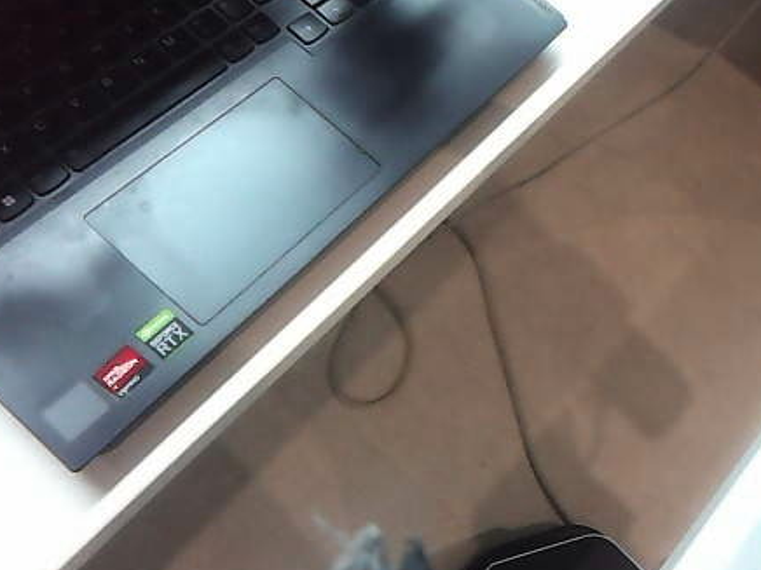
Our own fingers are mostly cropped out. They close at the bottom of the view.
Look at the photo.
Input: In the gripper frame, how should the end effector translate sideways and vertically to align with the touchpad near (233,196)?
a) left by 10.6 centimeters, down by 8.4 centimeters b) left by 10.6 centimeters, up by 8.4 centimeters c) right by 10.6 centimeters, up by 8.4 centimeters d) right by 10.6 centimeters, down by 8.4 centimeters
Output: a
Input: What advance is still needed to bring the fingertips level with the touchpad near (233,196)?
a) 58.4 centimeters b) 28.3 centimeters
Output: b
